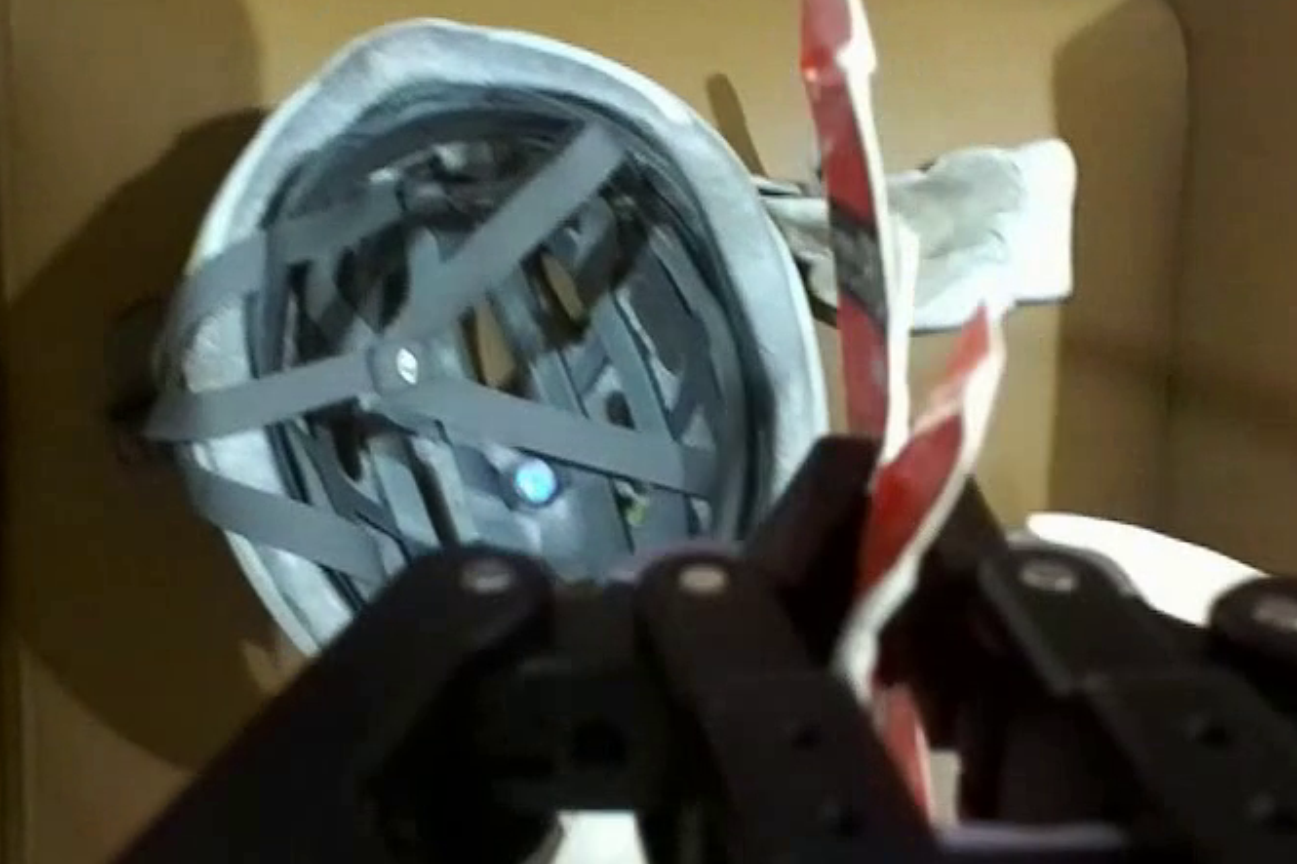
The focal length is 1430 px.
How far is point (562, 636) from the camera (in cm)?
11.8
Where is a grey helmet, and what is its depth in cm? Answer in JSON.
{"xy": [564, 377], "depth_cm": 55.7}
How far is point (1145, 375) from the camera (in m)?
0.708
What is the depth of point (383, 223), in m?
0.511
